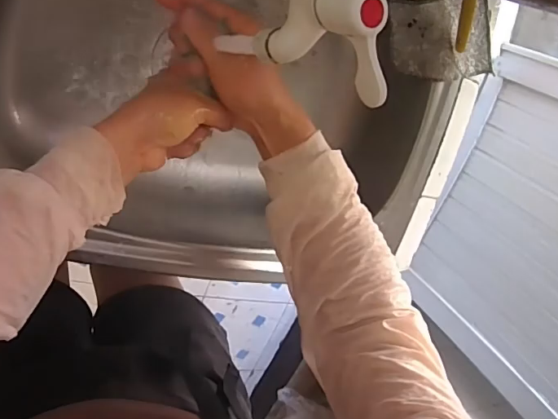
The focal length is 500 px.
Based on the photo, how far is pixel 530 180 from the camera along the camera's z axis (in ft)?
4.594

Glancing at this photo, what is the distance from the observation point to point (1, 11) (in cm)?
38.1

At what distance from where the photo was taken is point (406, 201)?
595 millimetres

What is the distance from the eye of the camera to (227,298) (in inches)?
61.00

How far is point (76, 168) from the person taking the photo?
334 mm

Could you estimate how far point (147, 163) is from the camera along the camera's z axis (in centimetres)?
38.0

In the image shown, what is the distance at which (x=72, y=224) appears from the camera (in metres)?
0.340

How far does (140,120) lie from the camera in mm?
366

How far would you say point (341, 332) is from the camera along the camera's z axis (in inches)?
16.06
